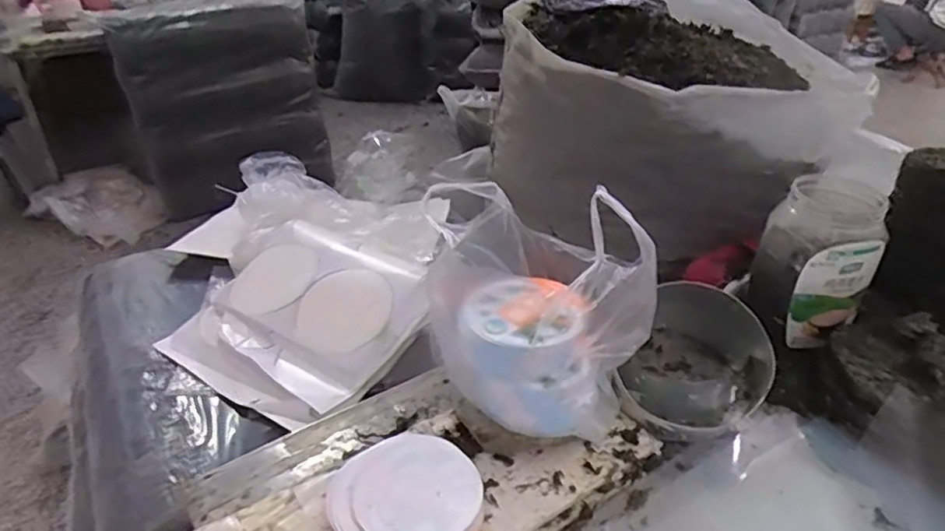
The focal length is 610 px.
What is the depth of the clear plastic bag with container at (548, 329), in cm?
63.0
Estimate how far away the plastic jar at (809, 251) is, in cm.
81.5
